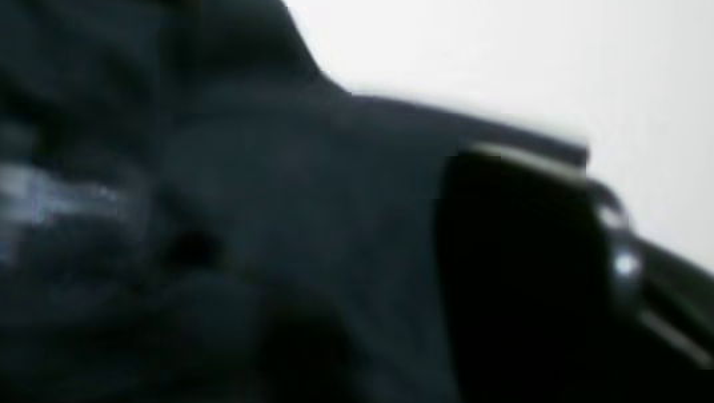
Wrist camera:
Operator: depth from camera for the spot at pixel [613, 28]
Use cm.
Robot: 33.8 cm.
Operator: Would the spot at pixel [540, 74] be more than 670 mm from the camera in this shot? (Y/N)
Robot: N.
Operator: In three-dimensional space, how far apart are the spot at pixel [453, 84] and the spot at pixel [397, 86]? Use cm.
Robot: 2.5 cm.
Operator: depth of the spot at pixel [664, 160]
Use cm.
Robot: 34.1 cm.
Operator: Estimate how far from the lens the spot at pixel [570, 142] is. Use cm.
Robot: 30.9 cm.
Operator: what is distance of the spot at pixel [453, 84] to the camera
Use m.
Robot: 0.277 m.
